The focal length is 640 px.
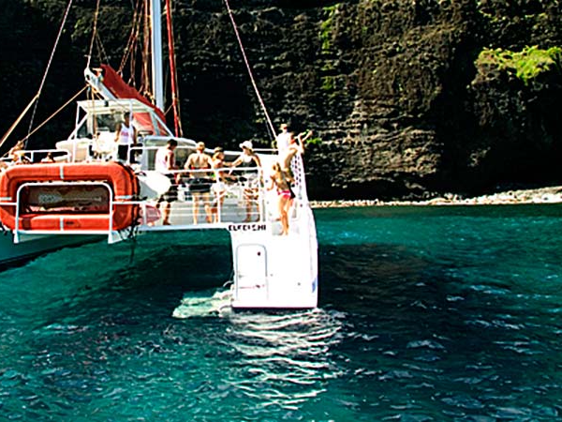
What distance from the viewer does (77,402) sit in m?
6.00

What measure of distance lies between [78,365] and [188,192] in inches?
186

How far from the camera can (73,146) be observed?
1365cm

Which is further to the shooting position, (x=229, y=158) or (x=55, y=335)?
(x=229, y=158)

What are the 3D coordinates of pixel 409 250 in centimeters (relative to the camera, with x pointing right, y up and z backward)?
(346, -109, -1845)

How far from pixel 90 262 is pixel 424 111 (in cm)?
3532

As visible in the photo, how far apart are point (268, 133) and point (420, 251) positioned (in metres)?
30.0

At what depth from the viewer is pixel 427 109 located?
4656 centimetres

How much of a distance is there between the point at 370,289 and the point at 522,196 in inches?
1405

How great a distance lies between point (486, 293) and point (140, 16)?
3425 cm

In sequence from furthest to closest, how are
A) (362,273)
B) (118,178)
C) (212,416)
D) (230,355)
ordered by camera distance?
(362,273)
(118,178)
(230,355)
(212,416)

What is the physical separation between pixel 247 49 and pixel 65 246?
32.7m

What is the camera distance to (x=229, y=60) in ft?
152

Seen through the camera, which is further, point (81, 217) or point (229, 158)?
point (229, 158)

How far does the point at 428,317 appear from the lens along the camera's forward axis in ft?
32.0

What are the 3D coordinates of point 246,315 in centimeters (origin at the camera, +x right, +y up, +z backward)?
(-51, -152, -942)

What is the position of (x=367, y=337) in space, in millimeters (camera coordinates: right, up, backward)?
(1080, -1612, -8515)

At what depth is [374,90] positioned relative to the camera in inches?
1876

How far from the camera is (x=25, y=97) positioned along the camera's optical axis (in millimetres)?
41381

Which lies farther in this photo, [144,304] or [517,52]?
[517,52]

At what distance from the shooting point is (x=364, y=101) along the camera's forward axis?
1879 inches

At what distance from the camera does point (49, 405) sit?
5.89 meters

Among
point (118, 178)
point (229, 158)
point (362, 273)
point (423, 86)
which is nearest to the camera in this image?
point (118, 178)
